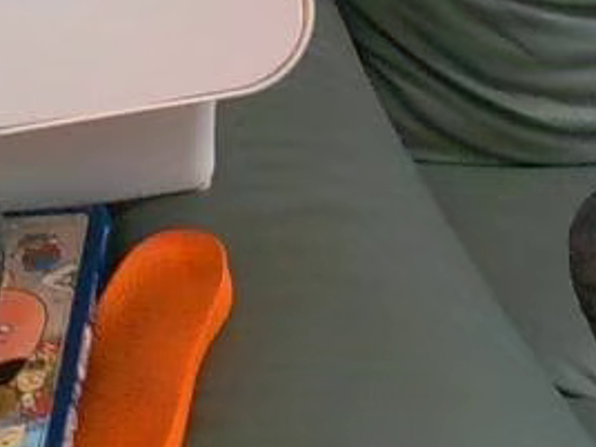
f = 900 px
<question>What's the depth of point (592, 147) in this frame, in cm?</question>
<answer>Roughly 75.9cm.</answer>
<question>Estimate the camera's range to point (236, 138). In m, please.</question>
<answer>The camera is 0.490m from point (236, 138).</answer>
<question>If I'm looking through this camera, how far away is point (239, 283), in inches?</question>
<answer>Estimated at 15.8in.</answer>
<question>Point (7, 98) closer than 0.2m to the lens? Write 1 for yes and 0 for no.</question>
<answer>0</answer>
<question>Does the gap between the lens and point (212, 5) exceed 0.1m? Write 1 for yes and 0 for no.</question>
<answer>1</answer>
